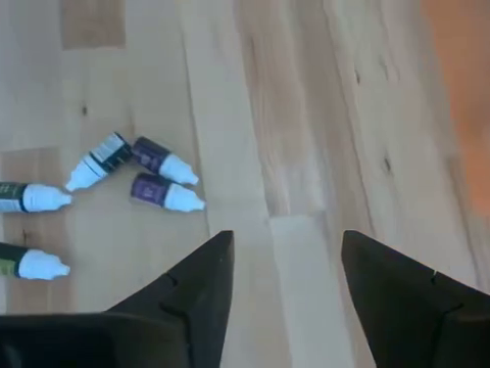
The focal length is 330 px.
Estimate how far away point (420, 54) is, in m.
0.289
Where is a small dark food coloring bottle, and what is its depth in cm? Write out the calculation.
Location: (7, 260)
Edges: (21, 277), (27, 249)
Size in pixels = √((27 - 21)² + (277 - 249)²) = 29 px
Physical size ≈ 1.7 cm
Depth = focal length × physical size / size in pixels = 330 × 1.7 / 29 = 19.3 cm
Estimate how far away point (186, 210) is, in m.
0.224
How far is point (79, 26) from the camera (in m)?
0.249
